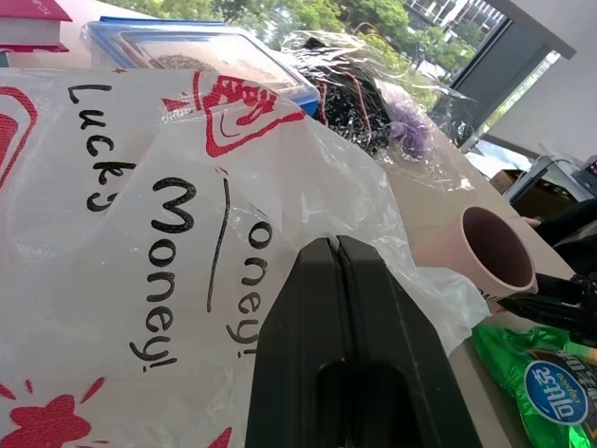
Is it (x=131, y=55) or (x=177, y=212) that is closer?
(x=177, y=212)

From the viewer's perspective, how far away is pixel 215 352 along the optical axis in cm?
10.7

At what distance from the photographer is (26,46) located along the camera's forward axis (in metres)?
0.314

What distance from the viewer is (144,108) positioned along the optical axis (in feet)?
0.332

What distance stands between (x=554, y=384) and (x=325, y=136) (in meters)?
0.323

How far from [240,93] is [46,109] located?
0.052 metres

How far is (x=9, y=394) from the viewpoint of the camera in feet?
0.303

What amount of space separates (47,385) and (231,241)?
2.45 inches

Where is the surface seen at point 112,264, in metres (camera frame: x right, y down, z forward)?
(-0.047, 0.010, 0.093)

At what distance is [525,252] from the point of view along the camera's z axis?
1.053 ft

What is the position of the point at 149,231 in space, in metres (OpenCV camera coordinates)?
(-0.038, 0.002, 0.094)

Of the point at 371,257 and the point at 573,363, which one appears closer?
the point at 371,257

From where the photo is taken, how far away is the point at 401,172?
0.517 m

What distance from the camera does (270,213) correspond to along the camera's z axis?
10.3 cm

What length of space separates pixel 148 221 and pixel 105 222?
10mm

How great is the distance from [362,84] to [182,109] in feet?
1.421

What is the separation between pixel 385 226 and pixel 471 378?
0.268 metres

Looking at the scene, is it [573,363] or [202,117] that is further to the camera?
[573,363]

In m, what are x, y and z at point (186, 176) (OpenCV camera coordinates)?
(-0.029, -0.012, 0.097)

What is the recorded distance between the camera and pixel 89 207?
9.3 cm

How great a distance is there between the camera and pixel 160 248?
95 mm
